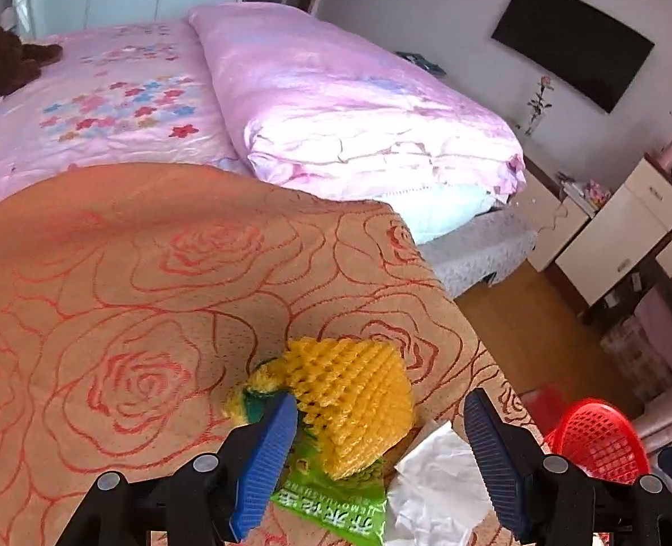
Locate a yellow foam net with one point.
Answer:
[350, 403]

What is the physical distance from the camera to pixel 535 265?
1494 millimetres

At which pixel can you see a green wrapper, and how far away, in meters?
[336,499], 0.136 meters

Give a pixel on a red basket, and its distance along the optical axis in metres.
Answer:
[599,443], 0.327 metres

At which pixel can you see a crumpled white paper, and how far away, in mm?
[433, 505], 153 mm

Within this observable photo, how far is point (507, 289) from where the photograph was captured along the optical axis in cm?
130.1

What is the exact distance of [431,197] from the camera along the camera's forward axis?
0.781m

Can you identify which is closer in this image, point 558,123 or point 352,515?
point 352,515

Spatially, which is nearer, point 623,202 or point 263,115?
point 263,115

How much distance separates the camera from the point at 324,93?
594 mm

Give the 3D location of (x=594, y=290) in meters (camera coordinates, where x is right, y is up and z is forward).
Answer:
(1.149, -0.050, 1.255)

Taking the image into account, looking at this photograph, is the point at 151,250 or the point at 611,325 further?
the point at 611,325

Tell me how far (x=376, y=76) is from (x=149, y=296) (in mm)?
788

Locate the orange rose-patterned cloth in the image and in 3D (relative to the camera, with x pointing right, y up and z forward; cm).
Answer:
(96, 330), at (-15.2, -3.0, 18.0)

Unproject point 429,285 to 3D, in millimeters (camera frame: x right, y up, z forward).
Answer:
(79, -10, 292)

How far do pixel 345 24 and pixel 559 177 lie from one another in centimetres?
277.5

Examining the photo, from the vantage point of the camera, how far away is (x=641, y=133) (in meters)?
1.129

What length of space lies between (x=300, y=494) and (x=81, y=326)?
167mm

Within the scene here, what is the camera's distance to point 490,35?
1726mm

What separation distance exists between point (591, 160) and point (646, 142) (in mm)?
347

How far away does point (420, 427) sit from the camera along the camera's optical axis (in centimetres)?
19.9

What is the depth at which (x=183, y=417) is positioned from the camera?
0.166 m
